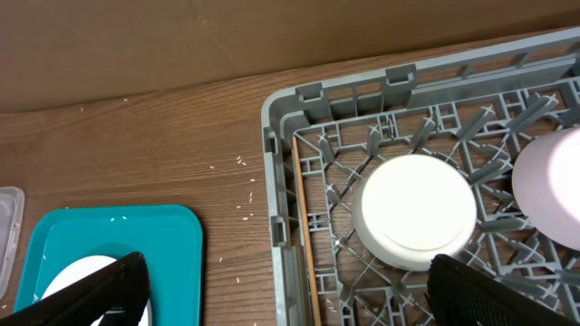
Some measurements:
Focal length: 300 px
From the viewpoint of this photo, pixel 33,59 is 41cm away.
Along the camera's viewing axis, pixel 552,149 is 25cm out.
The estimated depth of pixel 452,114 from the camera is 36cm.
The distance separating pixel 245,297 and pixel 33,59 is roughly 44cm.
